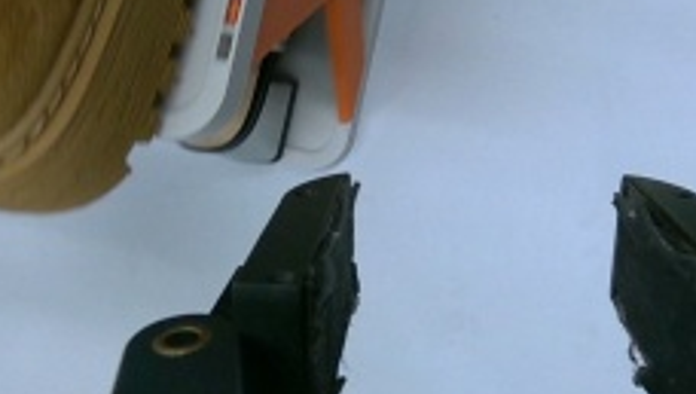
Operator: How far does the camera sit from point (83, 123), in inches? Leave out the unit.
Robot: 8.2
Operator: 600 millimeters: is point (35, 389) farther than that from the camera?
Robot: no
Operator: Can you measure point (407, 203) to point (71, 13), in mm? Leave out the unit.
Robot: 228
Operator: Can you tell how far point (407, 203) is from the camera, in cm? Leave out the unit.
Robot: 39.0
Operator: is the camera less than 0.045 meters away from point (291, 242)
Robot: no
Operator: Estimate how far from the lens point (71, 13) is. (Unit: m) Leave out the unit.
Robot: 0.202
